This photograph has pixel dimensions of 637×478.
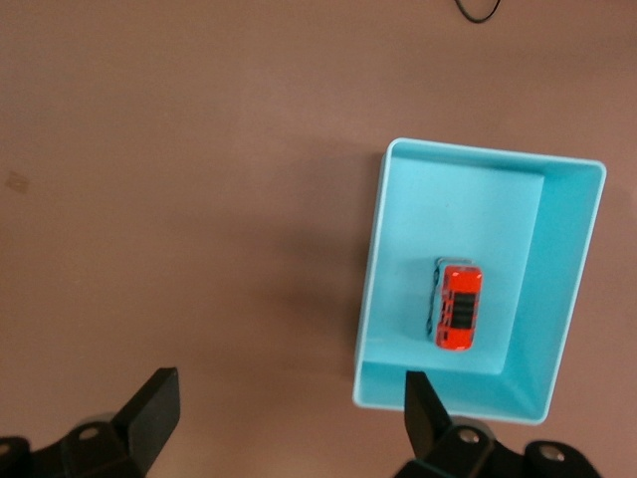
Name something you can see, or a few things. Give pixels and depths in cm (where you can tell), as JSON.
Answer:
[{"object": "box", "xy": [371, 288]}, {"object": "bus", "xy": [460, 308], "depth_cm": 48.7}]

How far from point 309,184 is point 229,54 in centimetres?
19.5

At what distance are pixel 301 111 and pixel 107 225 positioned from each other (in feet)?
1.01

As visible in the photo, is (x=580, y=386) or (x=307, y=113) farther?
(x=580, y=386)

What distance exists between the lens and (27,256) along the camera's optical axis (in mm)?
540

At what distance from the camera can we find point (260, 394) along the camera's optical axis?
1.884 ft

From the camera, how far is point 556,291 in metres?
0.46

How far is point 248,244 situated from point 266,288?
0.07 m

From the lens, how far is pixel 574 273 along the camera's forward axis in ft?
1.42

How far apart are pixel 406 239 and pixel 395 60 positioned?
234mm

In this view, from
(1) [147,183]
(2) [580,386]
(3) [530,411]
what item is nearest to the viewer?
(3) [530,411]

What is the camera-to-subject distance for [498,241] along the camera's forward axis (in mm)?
529

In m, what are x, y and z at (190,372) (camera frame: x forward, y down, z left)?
(0.570, 0.197, 0.194)

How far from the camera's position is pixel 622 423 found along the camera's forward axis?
1.888 ft

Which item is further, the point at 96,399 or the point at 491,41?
the point at 96,399

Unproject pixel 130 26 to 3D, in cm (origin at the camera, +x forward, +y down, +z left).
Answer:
(48.7, -27.3, 24.3)

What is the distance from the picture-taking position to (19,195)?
52.5 centimetres

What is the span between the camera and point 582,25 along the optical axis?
482 millimetres
